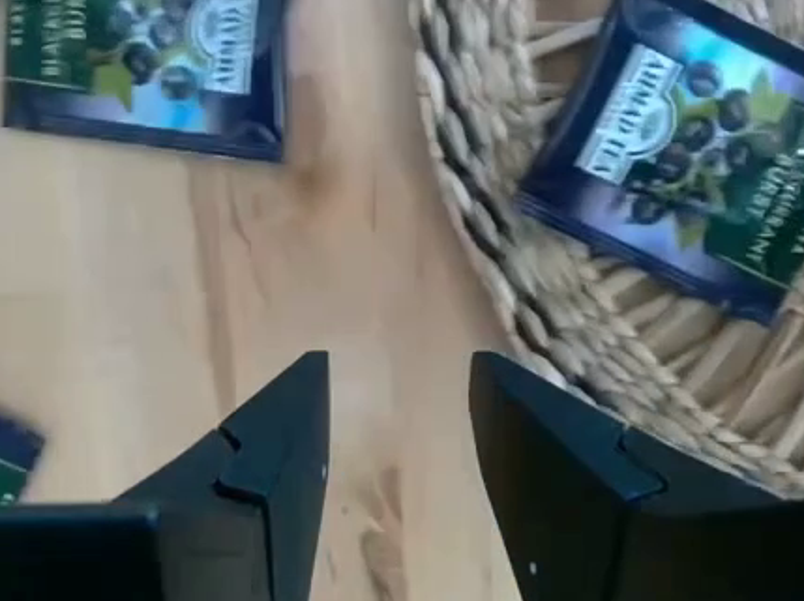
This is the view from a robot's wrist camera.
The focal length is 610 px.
The way the wicker basket at (x=797, y=401) must go, vertically in the frame, to land at the dark tea packet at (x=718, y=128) is up.
With respect to the fingertips, the dark tea packet shows up on the right side of the frame.
To sit at the horizontal centre of the frame, the wicker basket at (x=797, y=401) should move left.
